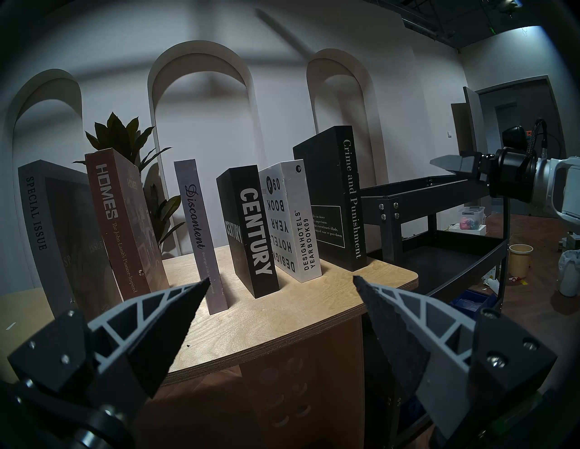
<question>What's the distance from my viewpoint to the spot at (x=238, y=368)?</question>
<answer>Roughly 1.166 m from the viewpoint.</answer>
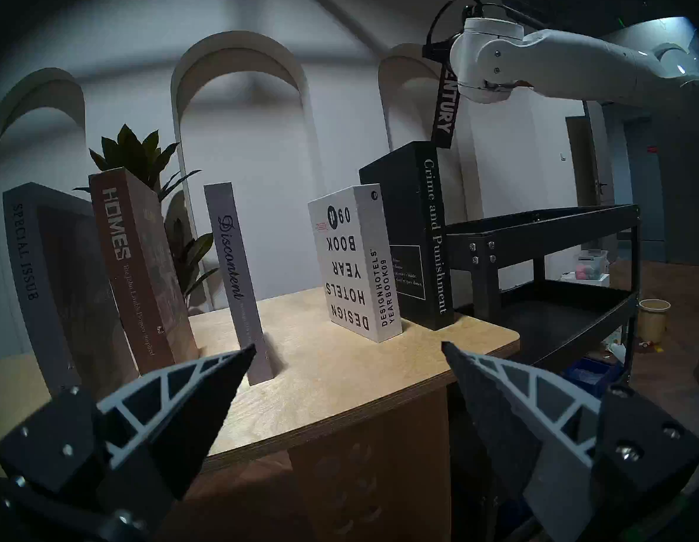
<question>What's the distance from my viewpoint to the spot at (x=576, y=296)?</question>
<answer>Roughly 0.823 m from the viewpoint.</answer>
